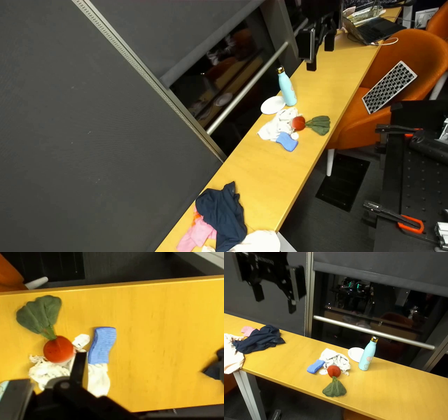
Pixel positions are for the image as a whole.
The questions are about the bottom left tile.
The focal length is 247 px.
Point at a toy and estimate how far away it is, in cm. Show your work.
Pixel: (58, 349)
Opposite edges: (35, 299), (53, 362)
Span in pixels = √((53 − 35)² + (362 − 299)²) = 66 px
Actual span ≈ 16.4 cm
Distance = focal length × actual span / span in pixels = 247 × 16.4 / 66 = 61.4 cm
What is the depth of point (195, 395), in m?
0.830
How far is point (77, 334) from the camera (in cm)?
69.0
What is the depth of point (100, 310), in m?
0.660
